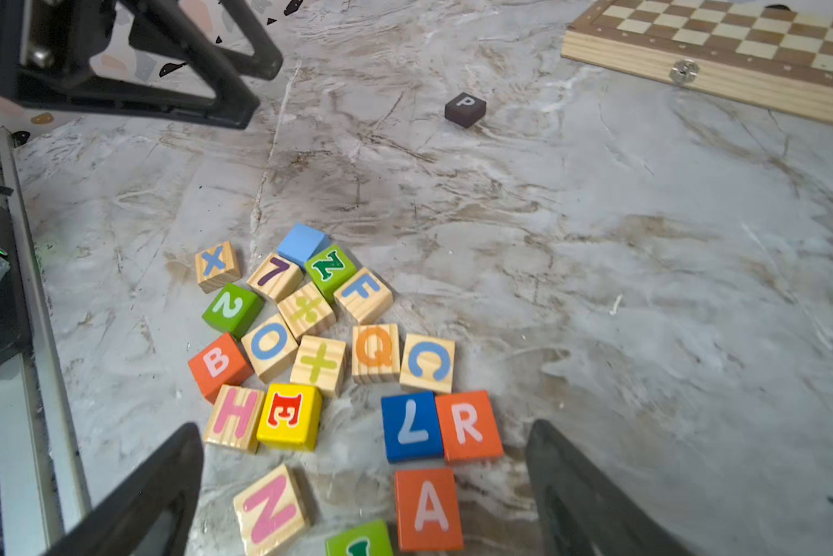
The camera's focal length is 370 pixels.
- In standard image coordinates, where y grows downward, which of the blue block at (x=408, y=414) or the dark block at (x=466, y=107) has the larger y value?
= the blue block
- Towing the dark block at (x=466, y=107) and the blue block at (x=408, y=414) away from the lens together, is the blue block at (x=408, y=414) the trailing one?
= yes
